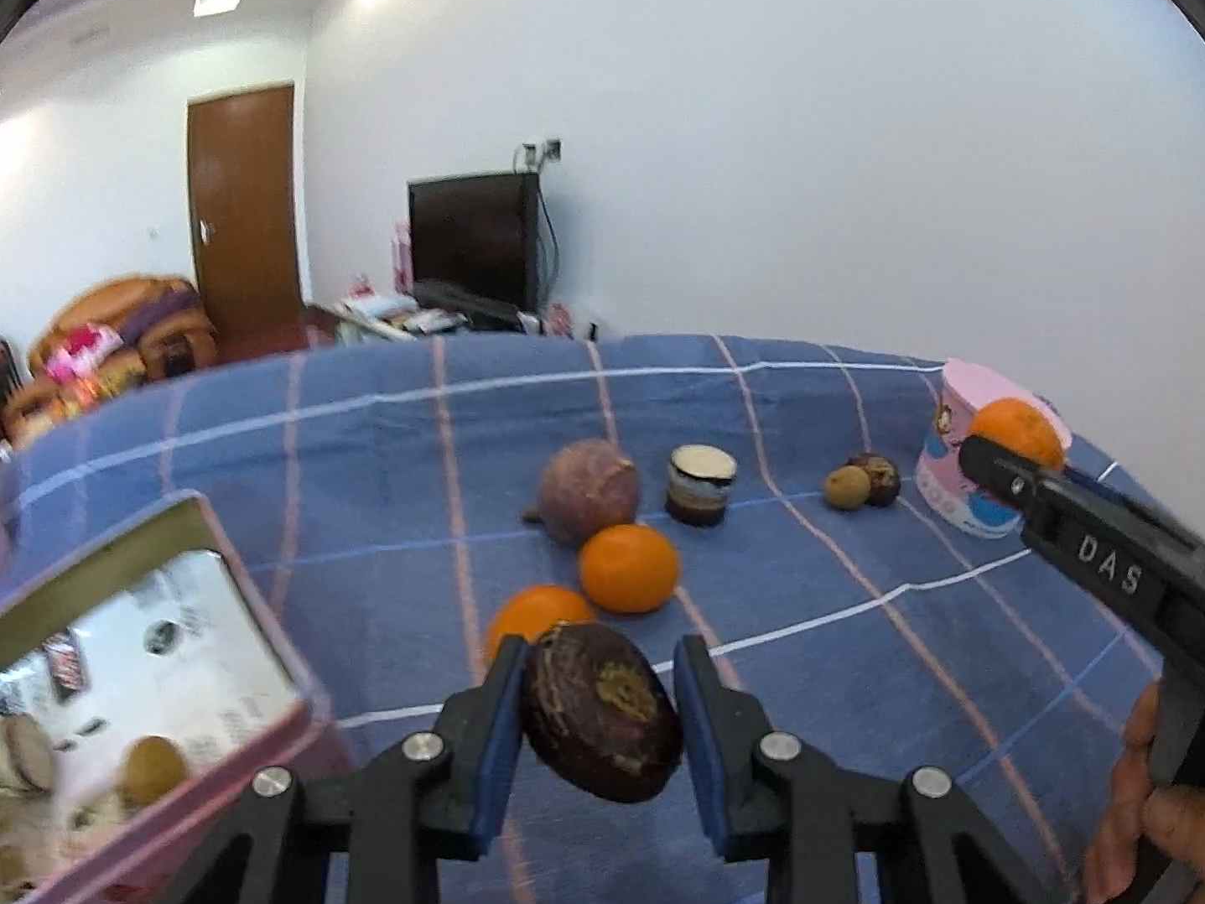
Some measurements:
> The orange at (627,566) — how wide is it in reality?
around 4.0 cm
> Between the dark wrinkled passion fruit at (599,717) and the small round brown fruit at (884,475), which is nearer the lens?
the dark wrinkled passion fruit
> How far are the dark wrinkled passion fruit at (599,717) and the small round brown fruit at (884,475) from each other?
around 26.3 cm
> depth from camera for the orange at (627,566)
around 19.8 cm
